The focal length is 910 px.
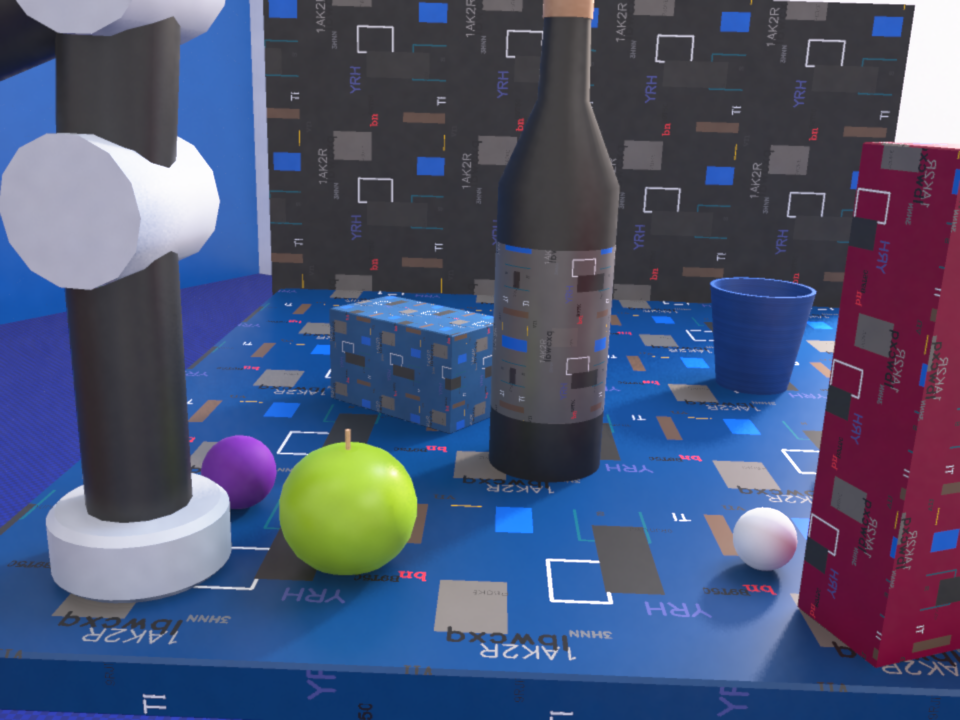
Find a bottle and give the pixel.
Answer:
(554, 270)

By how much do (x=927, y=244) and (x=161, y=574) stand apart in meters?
0.366

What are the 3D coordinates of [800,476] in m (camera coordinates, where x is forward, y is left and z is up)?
(0.610, -0.214, -0.078)

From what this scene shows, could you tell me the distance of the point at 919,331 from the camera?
366 millimetres

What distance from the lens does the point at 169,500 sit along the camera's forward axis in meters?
0.446

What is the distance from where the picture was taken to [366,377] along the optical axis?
70.7 centimetres

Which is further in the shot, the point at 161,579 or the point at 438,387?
the point at 438,387

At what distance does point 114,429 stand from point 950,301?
366mm

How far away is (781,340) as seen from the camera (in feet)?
2.498

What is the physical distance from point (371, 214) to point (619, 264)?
1.024ft

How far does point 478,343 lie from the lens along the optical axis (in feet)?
2.206

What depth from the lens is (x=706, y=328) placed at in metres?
1.009

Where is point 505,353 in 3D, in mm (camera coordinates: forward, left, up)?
(580, -16, 4)

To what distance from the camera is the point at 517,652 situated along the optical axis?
0.406m

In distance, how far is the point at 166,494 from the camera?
17.50 inches

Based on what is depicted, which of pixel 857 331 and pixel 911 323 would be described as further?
pixel 857 331

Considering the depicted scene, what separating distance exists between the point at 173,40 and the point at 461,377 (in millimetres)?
329

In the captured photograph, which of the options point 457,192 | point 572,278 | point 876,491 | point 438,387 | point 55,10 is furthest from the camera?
point 457,192

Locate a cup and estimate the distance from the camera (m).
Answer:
(758, 332), 0.759 m
